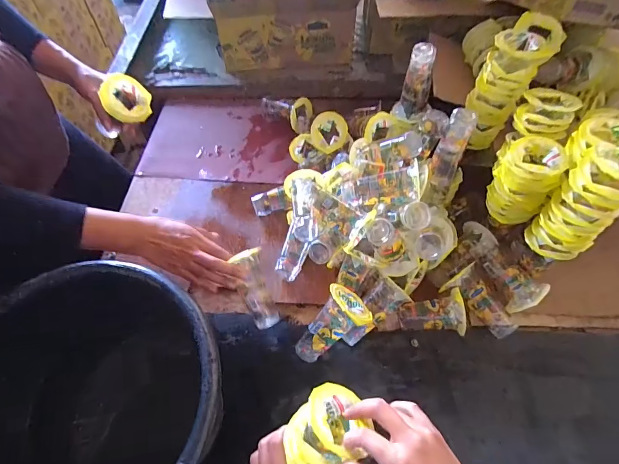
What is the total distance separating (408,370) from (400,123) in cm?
46.4

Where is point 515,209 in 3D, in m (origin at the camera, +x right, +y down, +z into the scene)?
(0.313, -0.033, 0.545)

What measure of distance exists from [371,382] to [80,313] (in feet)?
1.414

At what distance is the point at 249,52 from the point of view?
3.025 ft

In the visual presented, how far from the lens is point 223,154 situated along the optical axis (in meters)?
0.839

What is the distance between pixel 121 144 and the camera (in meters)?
1.700

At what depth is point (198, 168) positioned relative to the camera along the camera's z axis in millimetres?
816

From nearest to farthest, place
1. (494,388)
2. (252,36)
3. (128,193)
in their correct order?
1. (494,388)
2. (128,193)
3. (252,36)

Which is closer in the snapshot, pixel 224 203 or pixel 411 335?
pixel 411 335

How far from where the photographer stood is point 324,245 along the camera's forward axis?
58.5 centimetres

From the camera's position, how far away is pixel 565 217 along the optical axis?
485 mm

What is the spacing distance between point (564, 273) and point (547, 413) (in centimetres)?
28.6

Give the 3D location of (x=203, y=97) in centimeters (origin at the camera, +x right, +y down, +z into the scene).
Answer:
(-27.7, -34.6, 94.5)

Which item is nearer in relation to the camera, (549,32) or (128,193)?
(549,32)

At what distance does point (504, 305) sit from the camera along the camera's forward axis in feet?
1.922

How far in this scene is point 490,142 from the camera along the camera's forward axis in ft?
2.148

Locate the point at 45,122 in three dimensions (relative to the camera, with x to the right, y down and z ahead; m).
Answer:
(-0.462, -0.188, 0.632)

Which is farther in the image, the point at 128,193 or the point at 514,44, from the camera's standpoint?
the point at 128,193

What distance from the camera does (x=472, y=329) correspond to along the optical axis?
23.03 inches

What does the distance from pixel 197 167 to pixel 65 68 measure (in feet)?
0.929

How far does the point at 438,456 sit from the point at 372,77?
85.7 centimetres

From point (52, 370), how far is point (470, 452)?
1.865ft

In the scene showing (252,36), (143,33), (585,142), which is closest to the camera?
(585,142)
